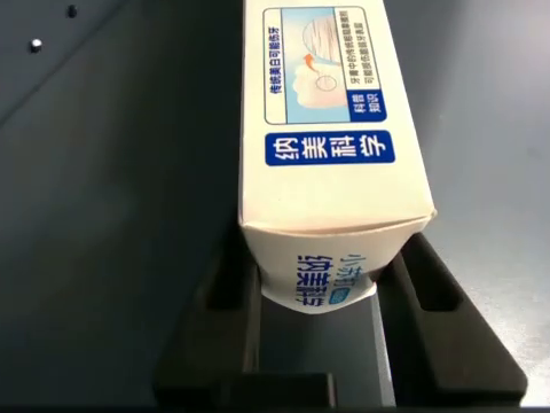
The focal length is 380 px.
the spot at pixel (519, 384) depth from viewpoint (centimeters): 6.1
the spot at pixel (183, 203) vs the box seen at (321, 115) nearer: box seen at (321, 115)
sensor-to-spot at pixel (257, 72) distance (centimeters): 9.4
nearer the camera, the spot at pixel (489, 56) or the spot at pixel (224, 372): spot at pixel (224, 372)
